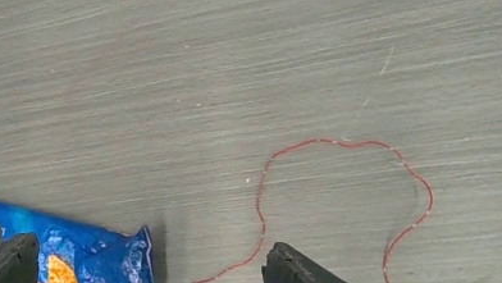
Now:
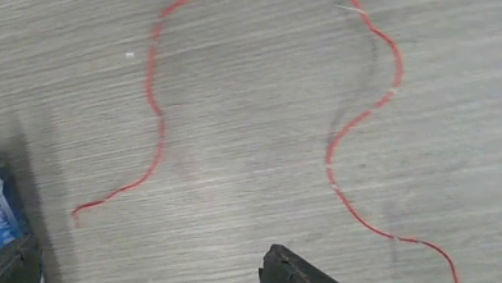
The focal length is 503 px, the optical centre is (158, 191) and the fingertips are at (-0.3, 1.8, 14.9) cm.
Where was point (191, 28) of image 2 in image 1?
[290, 167]
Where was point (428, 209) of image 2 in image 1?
out of view
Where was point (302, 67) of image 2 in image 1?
[366, 198]
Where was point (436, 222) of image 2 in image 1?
out of view
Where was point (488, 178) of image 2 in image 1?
out of view
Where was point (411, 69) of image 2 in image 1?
[444, 207]
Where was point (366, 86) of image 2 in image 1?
[411, 214]
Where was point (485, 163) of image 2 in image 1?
out of view
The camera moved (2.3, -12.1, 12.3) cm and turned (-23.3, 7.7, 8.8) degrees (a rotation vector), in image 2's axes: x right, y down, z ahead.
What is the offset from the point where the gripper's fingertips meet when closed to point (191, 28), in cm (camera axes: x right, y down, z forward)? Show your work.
Match in image 1: (290, 167)
Lens distortion: small
With the camera's turn undone = (290, 167) rotated by (23.3, -7.7, -8.8) degrees = (208, -68)
Parallax in y = -68 − 28 = -96 px
Pixels from centre = -68 − 191 = -259 px
Depth = (focal length × move down − pixels from centre × move ahead) ÷ parallax = (503 × (-12.1) − (-259) × 12.3) ÷ (-96) = (-6086.3 − (-3185.7)) ÷ (-96) = -2900.6 ÷ (-96) = 30.2 cm
Right of the camera = (x − centre x) × depth ÷ focal length = (191 − 158) × 30.2 ÷ 503 = 2.0 cm
Down from the camera = (y − centre y) × depth ÷ focal length = (28 − 191) × 30.2 ÷ 503 = -9.8 cm
Offset = (right, down, depth) − fingertips = (2.0, -9.8, 30.2) − (-0.3, 1.8, 14.9) = (2.3, -11.6, 15.3) cm
Would closing now pinch that exact spot? no
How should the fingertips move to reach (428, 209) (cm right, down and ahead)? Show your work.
Match in image 1: out of view, so can't triangulate
Depth ≈ 31.6 cm
Right of the camera = (x − centre x) × depth ÷ focal length = (428 − 158) × 31.6 ÷ 503 = 17.0 cm
Down from the camera = (y − centre y) × depth ÷ focal length = (209 − 191) × 31.6 ÷ 503 = 1.1 cm
Offset = (right, down, depth) − fingertips = (17.0, 1.1, 31.6) − (-0.3, 1.8, 14.9) = (17.3, -0.7, 16.7) cm
Would closing now pinch that exact spot? no
